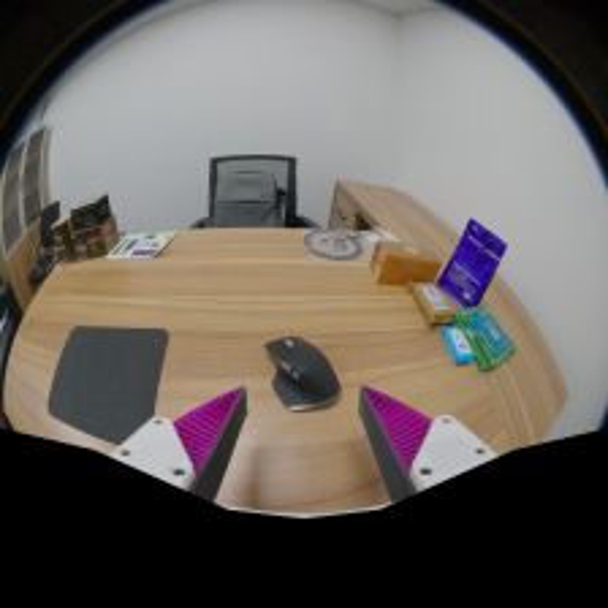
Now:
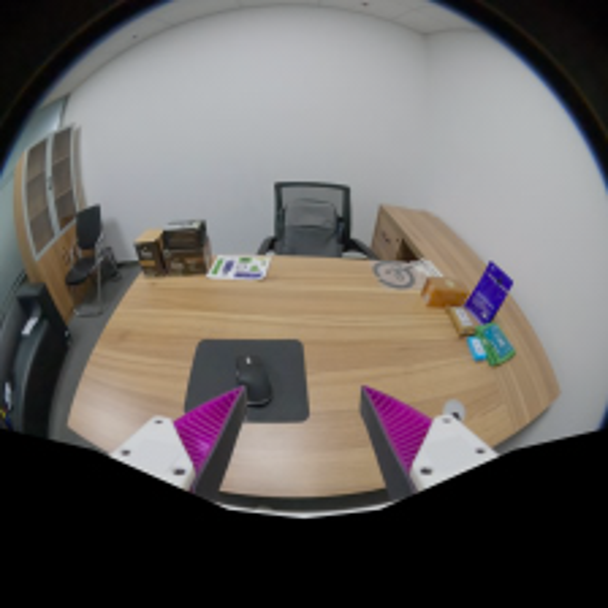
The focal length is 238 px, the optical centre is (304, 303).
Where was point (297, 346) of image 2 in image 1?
[162, 337]
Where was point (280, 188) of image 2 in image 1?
[216, 164]
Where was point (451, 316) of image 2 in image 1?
[416, 296]
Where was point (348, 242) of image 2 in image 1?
[294, 220]
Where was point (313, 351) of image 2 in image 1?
[179, 345]
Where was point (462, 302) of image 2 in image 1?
[433, 278]
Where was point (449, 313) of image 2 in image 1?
[412, 292]
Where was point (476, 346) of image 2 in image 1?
[457, 340]
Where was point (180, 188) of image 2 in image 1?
[130, 178]
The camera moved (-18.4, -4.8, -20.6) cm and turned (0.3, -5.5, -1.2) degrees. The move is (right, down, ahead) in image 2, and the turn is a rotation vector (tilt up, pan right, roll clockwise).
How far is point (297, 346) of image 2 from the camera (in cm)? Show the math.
In image 1: (162, 337)
Lens distortion: too large to triangulate
Estimated depth: about 56.0 cm
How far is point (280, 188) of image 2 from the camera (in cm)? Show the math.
In image 1: (216, 164)
Lens distortion: too large to triangulate
Estimated depth: about 118.5 cm
